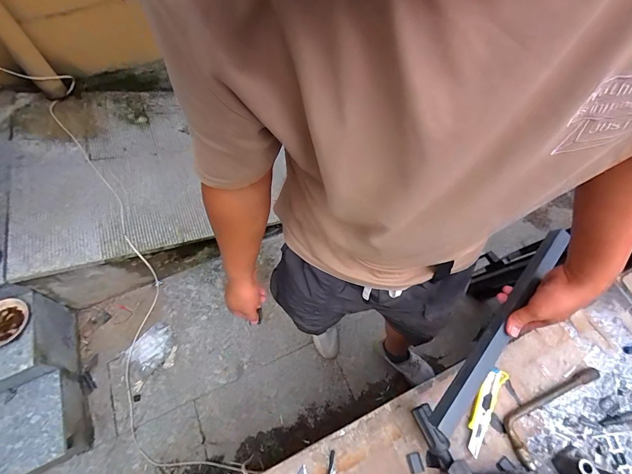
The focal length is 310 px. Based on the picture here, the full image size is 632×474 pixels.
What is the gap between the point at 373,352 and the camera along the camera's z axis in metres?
1.339

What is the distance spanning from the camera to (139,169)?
5.157 ft

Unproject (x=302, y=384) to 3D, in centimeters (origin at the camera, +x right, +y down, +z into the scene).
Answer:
(-5.8, 61.2, 128.8)

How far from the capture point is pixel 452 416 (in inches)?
18.42

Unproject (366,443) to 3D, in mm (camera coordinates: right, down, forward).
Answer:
(98, 397, 597)

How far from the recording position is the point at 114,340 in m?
1.391

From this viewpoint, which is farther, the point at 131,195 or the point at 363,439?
the point at 131,195

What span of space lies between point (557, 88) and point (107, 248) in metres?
1.496

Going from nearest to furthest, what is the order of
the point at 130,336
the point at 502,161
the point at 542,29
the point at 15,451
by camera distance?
1. the point at 542,29
2. the point at 502,161
3. the point at 15,451
4. the point at 130,336

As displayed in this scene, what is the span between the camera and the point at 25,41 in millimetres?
1591

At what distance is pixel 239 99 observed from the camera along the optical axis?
9.01 inches

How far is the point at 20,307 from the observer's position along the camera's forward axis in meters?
1.207

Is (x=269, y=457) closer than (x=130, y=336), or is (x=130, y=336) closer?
(x=269, y=457)

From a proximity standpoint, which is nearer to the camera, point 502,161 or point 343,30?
point 343,30

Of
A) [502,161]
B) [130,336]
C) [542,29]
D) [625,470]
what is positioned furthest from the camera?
[130,336]

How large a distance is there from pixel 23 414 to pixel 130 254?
2.185 ft

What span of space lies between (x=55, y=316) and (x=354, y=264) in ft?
4.645

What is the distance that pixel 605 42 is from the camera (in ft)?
0.590

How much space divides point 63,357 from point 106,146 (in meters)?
1.043

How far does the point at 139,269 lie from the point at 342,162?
1.407 m

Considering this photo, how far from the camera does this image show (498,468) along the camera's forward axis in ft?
1.890

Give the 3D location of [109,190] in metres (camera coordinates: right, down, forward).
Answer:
(-0.960, -0.215, 1.442)

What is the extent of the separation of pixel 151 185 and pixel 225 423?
1.133 metres
